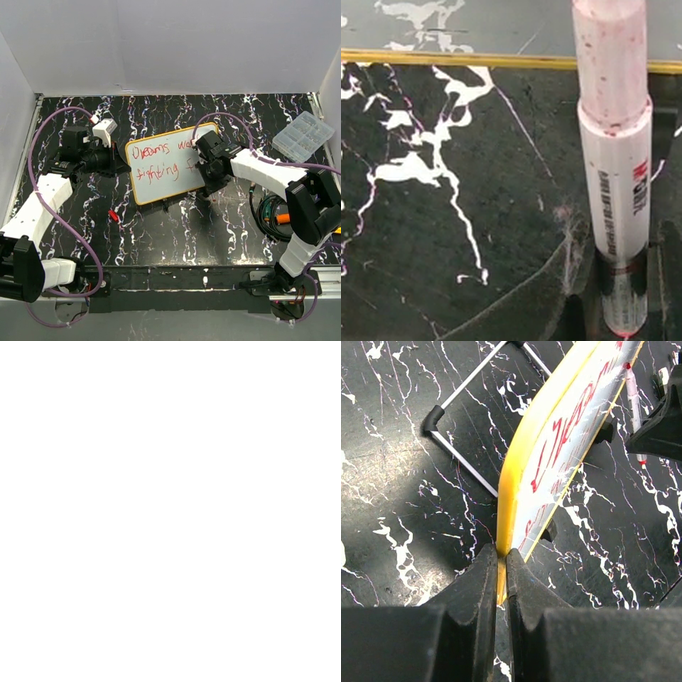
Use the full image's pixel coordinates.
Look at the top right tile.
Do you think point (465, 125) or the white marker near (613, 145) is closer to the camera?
the white marker near (613, 145)
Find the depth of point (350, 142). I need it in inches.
around 7.8 in
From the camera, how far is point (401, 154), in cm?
around 19.7 cm
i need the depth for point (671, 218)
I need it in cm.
around 18.7 cm
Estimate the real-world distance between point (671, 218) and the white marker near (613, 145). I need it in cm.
around 10.5 cm
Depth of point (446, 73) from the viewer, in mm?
around 178 mm
